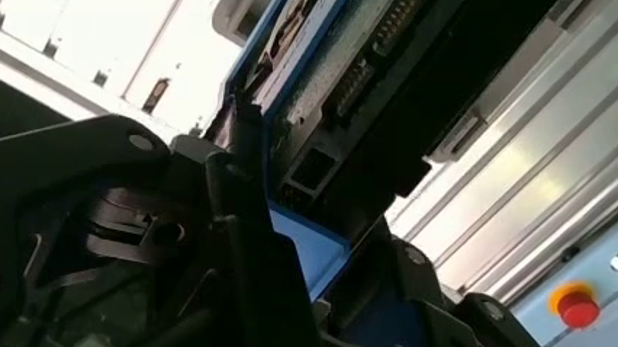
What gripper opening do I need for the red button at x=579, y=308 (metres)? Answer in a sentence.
The span of the red button at x=579, y=308 from edge to edge is 0.028 metres.
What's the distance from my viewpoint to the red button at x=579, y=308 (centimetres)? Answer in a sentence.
The distance between the lens and the red button at x=579, y=308 is 45.9 centimetres.
